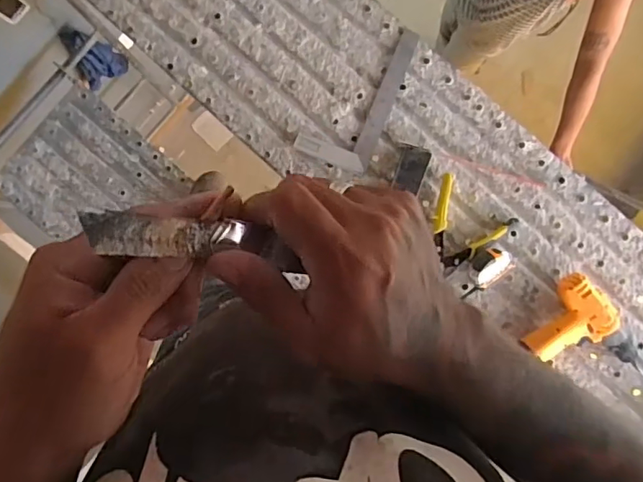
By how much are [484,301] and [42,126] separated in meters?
1.222

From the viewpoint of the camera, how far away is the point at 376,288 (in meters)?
0.231

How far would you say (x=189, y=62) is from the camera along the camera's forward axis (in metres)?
0.965

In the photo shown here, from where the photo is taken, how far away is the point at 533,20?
1.684 meters

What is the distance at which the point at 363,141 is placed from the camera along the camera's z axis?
3.171ft

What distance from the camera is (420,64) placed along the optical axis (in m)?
0.983

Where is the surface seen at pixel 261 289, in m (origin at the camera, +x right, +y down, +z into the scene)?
(-0.028, 0.022, 0.239)

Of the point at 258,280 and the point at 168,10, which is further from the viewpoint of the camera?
the point at 168,10

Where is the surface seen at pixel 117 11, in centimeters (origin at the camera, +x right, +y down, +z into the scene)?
(-39.3, -44.3, 94.4)

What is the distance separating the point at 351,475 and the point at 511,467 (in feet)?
0.300

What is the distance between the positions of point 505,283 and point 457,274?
103mm

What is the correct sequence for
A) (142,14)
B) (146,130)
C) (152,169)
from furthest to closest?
(146,130) > (152,169) > (142,14)

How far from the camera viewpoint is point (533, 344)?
3.141 ft

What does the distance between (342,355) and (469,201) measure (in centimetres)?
80.7

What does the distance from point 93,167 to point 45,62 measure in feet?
1.063

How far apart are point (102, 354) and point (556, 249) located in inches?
38.04

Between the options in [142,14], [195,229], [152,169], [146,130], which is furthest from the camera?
[146,130]

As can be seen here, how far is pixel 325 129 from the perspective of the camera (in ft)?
3.191

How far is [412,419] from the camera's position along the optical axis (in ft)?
0.889

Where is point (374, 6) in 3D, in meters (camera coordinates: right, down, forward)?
(0.103, -0.455, 0.981)

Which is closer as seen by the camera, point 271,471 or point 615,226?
point 271,471

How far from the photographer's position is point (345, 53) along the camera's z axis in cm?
98.4

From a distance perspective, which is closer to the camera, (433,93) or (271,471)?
(271,471)
